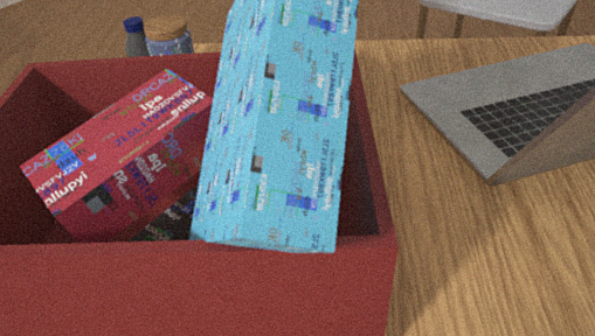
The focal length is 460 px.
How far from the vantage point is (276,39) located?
0.287m

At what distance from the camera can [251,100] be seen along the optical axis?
294 millimetres

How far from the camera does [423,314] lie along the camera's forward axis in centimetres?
47.5

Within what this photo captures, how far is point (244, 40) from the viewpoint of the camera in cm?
35.1

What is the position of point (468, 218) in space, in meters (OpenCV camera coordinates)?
(0.201, 0.060, 0.566)

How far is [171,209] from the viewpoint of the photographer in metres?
0.577

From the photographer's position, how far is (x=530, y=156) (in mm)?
532

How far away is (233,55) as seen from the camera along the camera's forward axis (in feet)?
1.255

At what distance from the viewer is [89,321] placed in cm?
39.3

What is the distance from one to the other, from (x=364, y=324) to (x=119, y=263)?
20.6 cm

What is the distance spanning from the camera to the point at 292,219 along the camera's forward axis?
0.888 ft

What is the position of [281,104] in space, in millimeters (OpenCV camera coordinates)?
(-10, -39, 281)

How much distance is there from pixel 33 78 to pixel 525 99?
2.245 ft

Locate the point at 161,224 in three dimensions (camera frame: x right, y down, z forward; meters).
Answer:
(-0.166, 0.069, 0.559)
